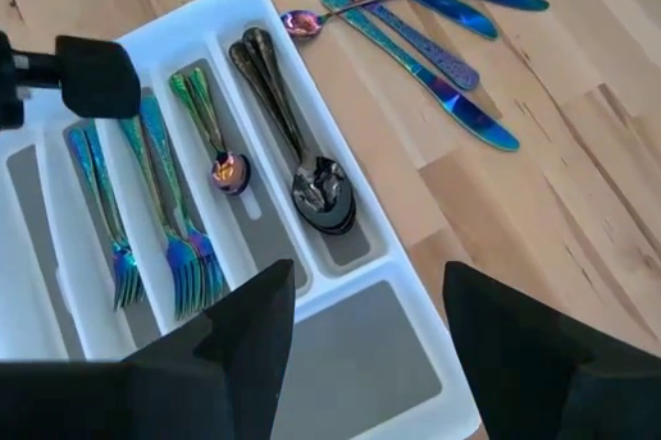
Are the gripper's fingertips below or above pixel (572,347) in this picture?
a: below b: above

b

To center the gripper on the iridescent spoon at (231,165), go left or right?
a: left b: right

a

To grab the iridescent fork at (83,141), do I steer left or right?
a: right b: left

b

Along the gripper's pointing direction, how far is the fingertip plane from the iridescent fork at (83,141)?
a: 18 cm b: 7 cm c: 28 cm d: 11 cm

c

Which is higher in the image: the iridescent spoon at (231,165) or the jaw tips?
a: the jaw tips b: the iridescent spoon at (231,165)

b

